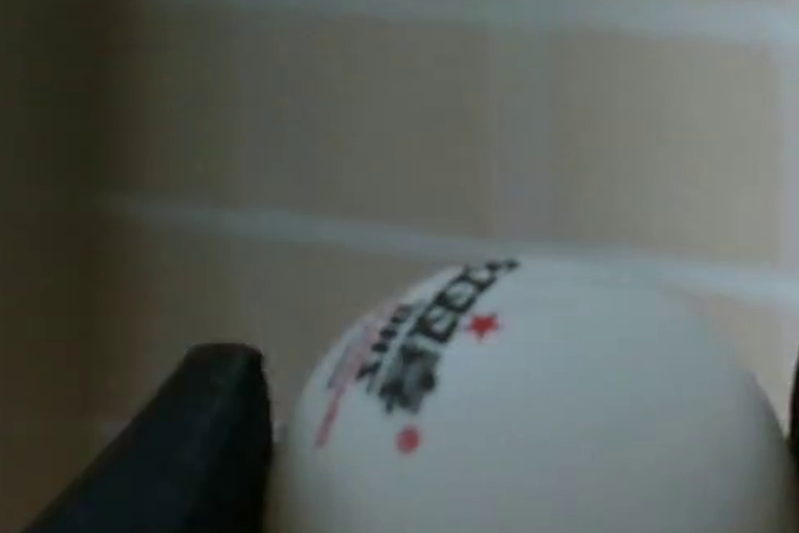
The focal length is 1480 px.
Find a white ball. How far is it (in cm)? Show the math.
Position in the image: (537, 478)
Edge pixels: (281, 446), (783, 446)
Size in the image = 783 − 281 = 502 px
Physical size ≈ 3.4 cm
Depth = focal length × physical size / size in the image = 1480 × 3.4 / 502 = 10.0 cm
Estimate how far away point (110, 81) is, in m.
0.276
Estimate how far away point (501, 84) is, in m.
0.249
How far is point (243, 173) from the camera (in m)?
0.267
